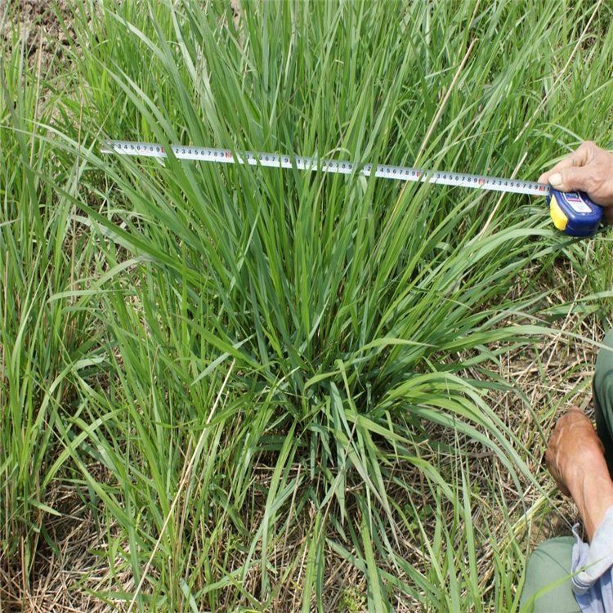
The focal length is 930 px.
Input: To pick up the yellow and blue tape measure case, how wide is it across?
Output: About 0.06 meters across.
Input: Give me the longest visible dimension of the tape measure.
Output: Roughly 0.73 meters at its longest.
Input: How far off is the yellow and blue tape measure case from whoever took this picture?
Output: Its depth is about 1.34 meters.
